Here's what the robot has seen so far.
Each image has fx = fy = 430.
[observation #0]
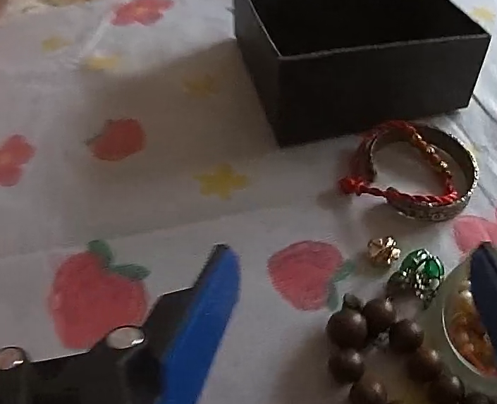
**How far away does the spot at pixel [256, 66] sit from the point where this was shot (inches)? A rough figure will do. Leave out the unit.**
10

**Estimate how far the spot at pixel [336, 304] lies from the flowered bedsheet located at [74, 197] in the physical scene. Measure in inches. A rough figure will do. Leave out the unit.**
6

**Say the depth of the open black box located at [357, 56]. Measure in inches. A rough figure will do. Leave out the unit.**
8

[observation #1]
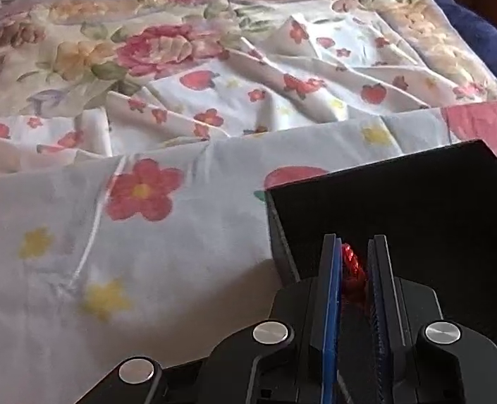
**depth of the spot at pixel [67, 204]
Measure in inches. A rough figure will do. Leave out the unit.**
11

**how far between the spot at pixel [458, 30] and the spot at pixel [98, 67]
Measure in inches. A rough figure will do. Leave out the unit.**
35

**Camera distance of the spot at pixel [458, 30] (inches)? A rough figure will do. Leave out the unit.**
37

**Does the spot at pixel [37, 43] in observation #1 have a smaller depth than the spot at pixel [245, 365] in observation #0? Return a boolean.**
False

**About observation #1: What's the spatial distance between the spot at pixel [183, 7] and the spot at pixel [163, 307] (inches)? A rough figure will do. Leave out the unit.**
42

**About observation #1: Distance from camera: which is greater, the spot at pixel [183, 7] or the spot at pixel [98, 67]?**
spot at pixel [183, 7]

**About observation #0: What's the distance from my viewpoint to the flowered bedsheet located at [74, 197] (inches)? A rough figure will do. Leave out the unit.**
9

